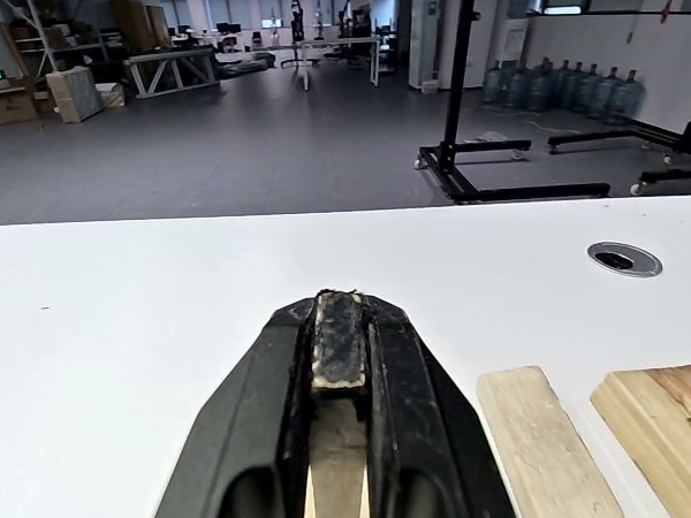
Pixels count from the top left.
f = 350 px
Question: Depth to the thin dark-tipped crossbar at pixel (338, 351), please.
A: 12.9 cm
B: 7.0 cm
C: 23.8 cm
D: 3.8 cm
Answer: B

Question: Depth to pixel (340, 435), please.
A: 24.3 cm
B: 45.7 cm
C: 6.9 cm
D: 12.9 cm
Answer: C

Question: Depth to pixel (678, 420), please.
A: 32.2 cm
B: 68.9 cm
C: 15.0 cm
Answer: C

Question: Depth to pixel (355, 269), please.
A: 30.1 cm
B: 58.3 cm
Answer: A

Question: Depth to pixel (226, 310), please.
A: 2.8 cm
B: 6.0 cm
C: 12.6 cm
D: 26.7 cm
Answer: D

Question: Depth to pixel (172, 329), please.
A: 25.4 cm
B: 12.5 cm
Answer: A

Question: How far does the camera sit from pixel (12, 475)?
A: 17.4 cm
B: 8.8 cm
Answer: A

